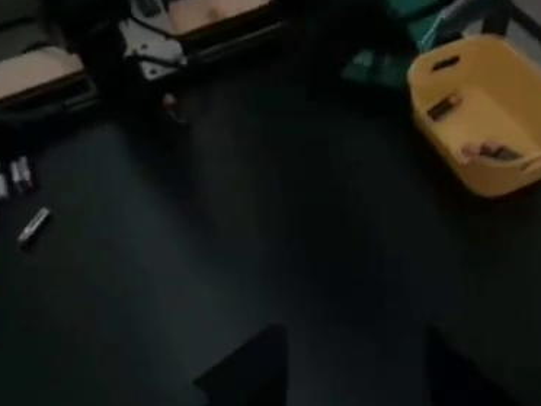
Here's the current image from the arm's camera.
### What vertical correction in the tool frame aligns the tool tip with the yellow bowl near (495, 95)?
4.2 centimeters up

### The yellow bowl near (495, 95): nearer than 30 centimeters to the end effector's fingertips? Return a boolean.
false

